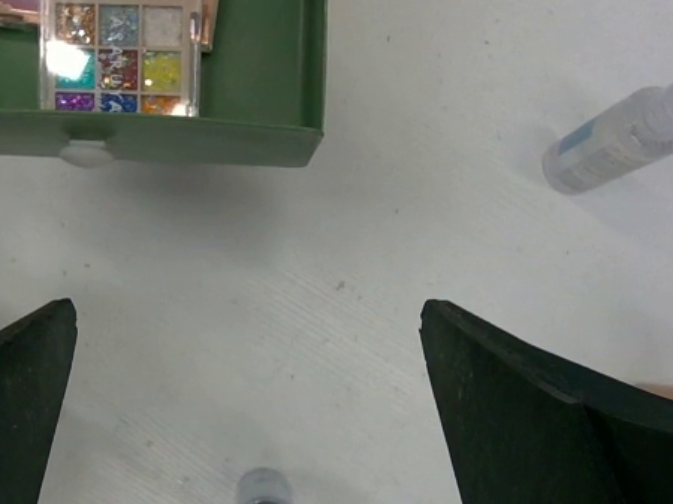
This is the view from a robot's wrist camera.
(1) Determine the left-right offset of the multicolour palette at (120, 47) from the fingertips.
Solution: 54 millimetres left
(2) How deep is the multicolour palette at (120, 47) relative to the fingertips, in the gripper's pointing direction?
Solution: approx. 146 millimetres
